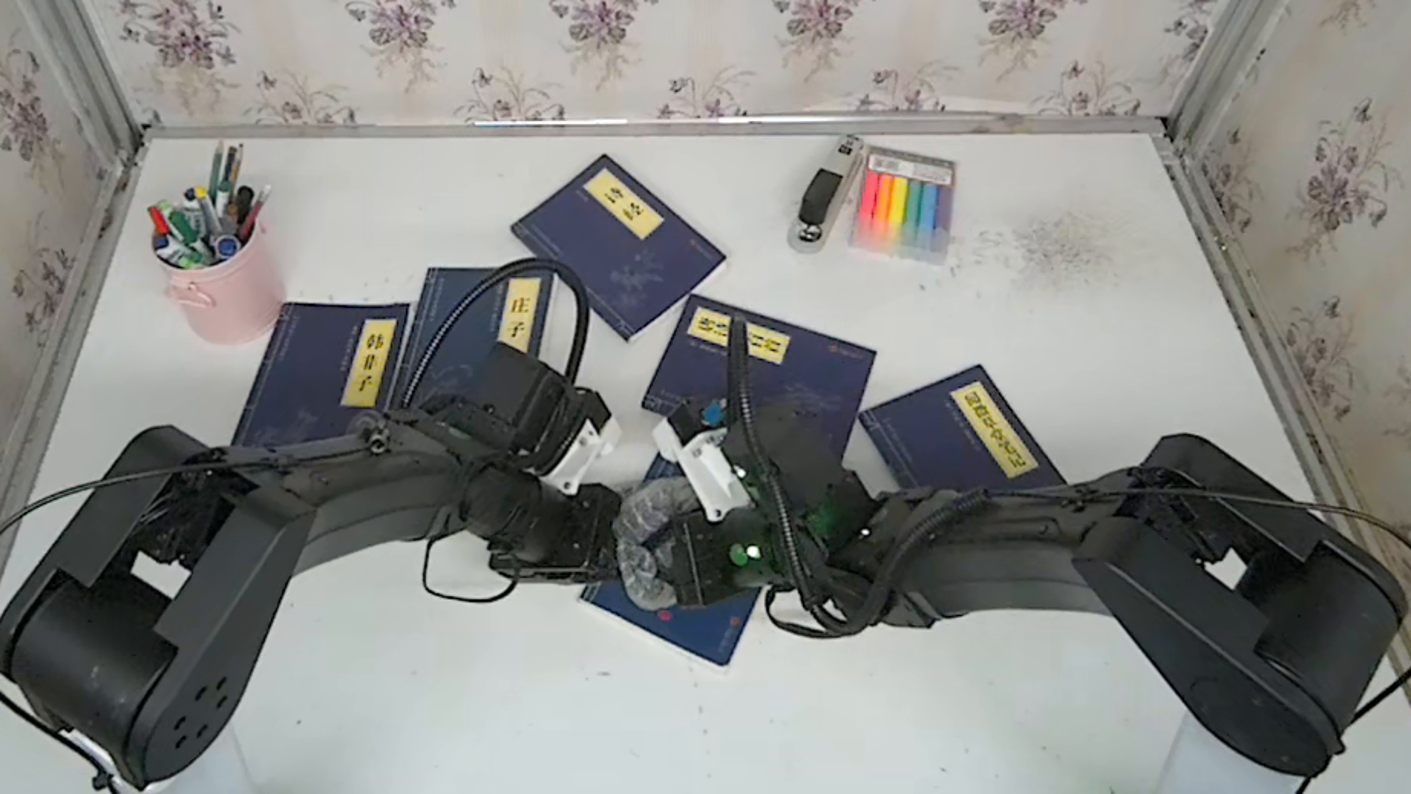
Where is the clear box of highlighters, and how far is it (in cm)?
(904, 203), 115.8 cm
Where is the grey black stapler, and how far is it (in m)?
(821, 209), 1.113 m
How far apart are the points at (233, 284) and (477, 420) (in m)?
0.334
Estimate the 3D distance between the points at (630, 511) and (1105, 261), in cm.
56.8
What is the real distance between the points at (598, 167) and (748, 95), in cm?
21.0
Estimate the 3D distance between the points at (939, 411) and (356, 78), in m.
0.701
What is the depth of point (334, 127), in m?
1.276
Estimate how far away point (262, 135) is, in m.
1.262
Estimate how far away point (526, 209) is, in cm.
115.4
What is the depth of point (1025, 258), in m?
1.129
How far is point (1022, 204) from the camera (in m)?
1.177
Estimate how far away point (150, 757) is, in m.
0.457
